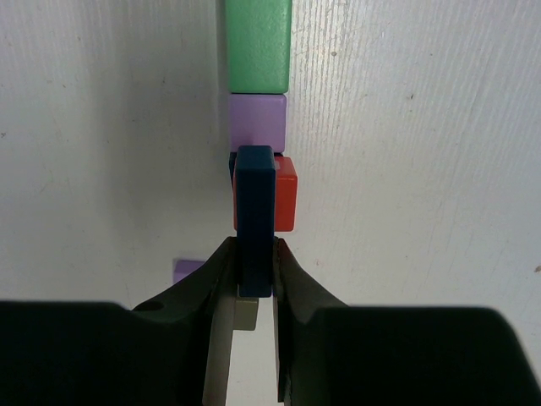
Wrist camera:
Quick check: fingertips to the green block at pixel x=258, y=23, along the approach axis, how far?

Depth-wise, along the approach, the green block at pixel x=258, y=23 lies in front of the fingers by 77 millimetres.

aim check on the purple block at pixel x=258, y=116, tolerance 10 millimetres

no

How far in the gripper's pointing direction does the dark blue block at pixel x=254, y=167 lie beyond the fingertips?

The remaining forward travel before the fingers are even with the dark blue block at pixel x=254, y=167 is 5 millimetres.

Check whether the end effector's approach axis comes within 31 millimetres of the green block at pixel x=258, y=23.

no

